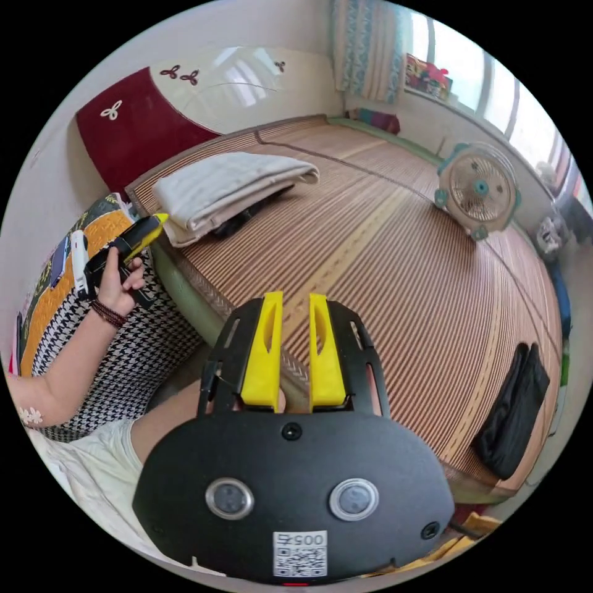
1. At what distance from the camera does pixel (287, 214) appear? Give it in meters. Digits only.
0.39
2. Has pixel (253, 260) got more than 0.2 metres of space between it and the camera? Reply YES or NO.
YES.
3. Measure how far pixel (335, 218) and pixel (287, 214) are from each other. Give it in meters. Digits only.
0.11
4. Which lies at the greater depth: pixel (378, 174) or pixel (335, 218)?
pixel (378, 174)
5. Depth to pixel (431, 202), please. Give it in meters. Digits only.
0.43
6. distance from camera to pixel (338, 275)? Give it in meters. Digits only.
0.31
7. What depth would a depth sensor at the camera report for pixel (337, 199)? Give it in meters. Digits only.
0.41
